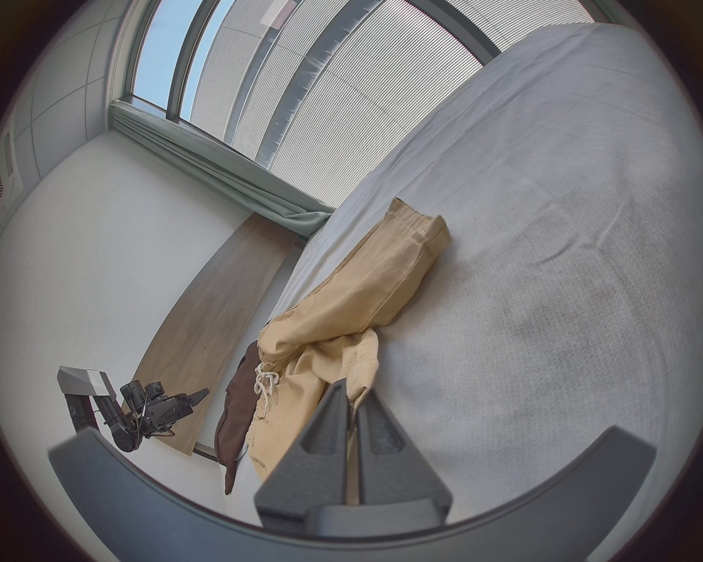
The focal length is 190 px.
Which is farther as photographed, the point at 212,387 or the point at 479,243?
the point at 212,387

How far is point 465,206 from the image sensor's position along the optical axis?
173mm

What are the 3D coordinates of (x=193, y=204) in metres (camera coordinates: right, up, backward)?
(-1.089, 0.532, -1.031)

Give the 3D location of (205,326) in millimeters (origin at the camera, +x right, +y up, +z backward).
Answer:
(-734, -228, -807)

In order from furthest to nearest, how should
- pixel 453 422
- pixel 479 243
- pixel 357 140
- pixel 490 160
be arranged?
pixel 357 140 → pixel 490 160 → pixel 479 243 → pixel 453 422

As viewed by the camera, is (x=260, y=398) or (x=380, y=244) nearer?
(x=380, y=244)

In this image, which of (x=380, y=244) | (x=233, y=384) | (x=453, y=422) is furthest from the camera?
(x=233, y=384)

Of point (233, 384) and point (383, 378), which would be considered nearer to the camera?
point (383, 378)

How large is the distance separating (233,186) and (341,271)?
1.206 m

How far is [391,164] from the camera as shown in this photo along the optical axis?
599 mm

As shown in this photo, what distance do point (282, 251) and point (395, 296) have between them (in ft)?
4.067

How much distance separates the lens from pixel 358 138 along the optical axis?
94.2cm

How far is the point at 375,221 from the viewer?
382 mm

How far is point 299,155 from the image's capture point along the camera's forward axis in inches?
41.85

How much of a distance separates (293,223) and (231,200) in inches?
21.04

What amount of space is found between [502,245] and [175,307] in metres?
1.204

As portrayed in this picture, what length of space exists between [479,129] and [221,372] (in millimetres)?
1201

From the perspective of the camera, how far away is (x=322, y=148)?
1.009m

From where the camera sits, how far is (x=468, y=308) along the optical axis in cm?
12.0

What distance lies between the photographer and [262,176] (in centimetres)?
105.4

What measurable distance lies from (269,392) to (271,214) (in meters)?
1.140

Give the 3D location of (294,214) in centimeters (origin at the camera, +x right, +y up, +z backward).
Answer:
(-36.5, 43.6, -118.4)

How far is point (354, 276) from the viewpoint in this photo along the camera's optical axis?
0.295 meters
